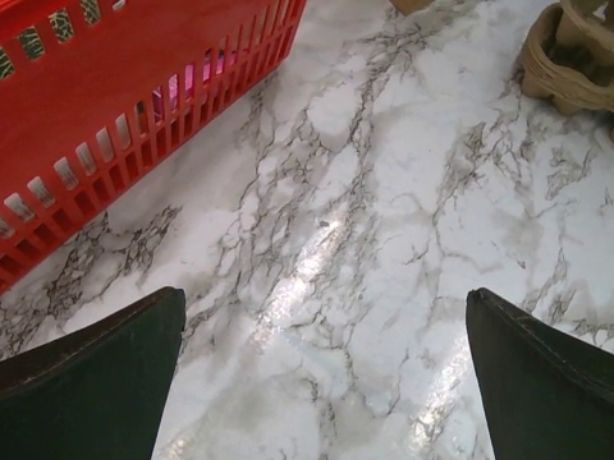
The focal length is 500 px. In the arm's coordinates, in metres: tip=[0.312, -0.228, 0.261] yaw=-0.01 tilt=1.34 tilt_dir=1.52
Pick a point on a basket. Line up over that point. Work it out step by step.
Basket: at (47, 142)
Going straight down, the gripper lands at: (276, 410)
Error right in the picture ≈ -0.138 m
Error up in the picture ≈ 0.117 m
Picture right, in the arm's axes = (cos(yaw), sin(yaw)) = (cos(-0.01), sin(-0.01)) = (1.000, -0.010)
Picture up, in the arm's axes = (-sin(yaw), cos(yaw)) = (0.010, 1.000)
Move = error right × picture right + error up × picture up = -0.138 × (1.000, -0.010) + 0.117 × (0.010, 1.000) = (-0.137, 0.118) m
Goal = tip + move = (0.312, -0.228) + (-0.137, 0.118) = (0.175, -0.110) m
Length of the move = √((-0.137)² + 0.118²) = 0.181 m
Lined up before moving (within 0.02 m)? 0.181 ≥ 0.02, so no
